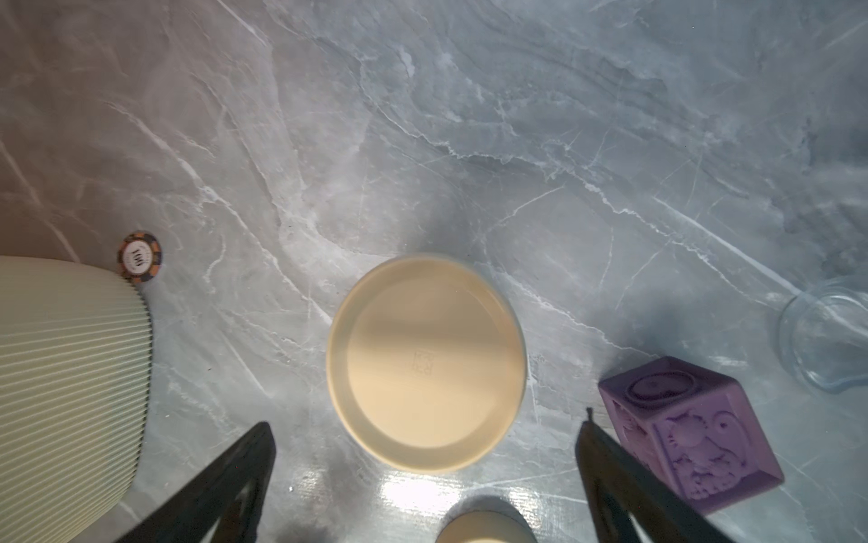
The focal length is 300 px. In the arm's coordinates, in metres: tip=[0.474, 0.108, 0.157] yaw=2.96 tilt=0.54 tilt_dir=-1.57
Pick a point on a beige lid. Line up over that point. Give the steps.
Beige lid: at (425, 364)
Going straight down, the gripper lands at: (433, 406)
Offset right in the picture ≈ -0.003 m
Offset up in the picture ≈ 0.016 m
Picture right, in the arm's axes = (cos(yaw), sin(yaw)) = (cos(2.96), sin(2.96)) = (-0.984, 0.181)
Picture up, in the arm's axes = (-sin(yaw), cos(yaw)) = (-0.181, -0.984)
Move = offset right × picture right + offset up × picture up = -0.003 × (-0.984, 0.181) + 0.016 × (-0.181, -0.984) = (0.000, -0.016) m
Goal = tip + move = (0.474, 0.108) + (0.000, -0.016) = (0.474, 0.092) m
Length of the move = √(0.000² + (-0.016)²) = 0.016 m
Lined up before moving (within 0.02 m)? 0.016 < 0.02, so yes
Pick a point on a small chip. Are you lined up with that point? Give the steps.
Small chip: at (139, 257)
Going straight down, the gripper lands at: (433, 406)
Offset right in the picture ≈ -0.264 m
Offset up in the picture ≈ 0.068 m
Picture right, in the arm's axes = (cos(yaw), sin(yaw)) = (cos(2.96), sin(2.96)) = (-0.984, 0.181)
Picture up, in the arm's axes = (-sin(yaw), cos(yaw)) = (-0.181, -0.984)
Move = offset right × picture right + offset up × picture up = -0.264 × (-0.984, 0.181) + 0.068 × (-0.181, -0.984) = (0.247, -0.115) m
Goal = tip + move = (0.474, 0.108) + (0.247, -0.115) = (0.721, -0.007) m
Length of the move = √(0.247² + (-0.115)²) = 0.272 m
Lined up (within 0.02 m)? 0.272 ≥ 0.02, so no
